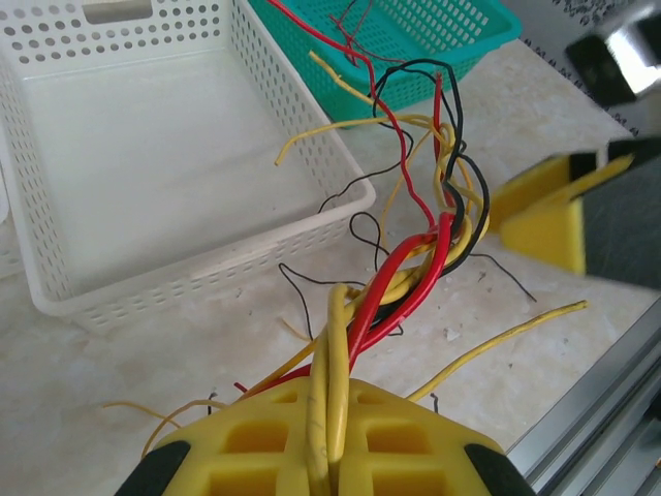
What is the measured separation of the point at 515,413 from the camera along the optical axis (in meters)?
0.352

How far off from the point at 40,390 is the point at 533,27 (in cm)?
86.4

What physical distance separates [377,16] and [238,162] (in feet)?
1.180

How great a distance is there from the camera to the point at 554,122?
56.6 cm

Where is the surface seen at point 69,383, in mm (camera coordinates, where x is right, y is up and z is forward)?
(-191, -100, 303)

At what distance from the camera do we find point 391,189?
45.3 cm

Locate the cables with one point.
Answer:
(413, 268)

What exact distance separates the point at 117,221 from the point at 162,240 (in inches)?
1.79

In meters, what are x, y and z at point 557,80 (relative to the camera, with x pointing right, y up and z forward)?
(0.361, 0.265, 0.622)

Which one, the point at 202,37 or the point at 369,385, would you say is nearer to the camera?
the point at 369,385

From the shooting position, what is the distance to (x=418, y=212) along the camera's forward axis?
1.457 feet

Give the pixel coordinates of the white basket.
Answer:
(62,300)

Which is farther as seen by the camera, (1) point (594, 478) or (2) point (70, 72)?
(2) point (70, 72)

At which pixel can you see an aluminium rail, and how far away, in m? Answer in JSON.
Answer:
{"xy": [598, 412], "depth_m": 0.367}

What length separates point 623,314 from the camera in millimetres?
425

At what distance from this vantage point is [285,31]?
454mm

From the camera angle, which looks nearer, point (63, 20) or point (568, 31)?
point (63, 20)

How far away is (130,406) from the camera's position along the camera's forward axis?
0.994 feet

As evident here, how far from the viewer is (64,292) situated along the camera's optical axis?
29.7 centimetres

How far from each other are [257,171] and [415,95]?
0.220m

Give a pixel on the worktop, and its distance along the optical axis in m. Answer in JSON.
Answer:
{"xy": [207, 340], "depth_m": 0.337}

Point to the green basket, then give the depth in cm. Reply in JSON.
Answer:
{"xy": [455, 32], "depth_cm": 53.2}
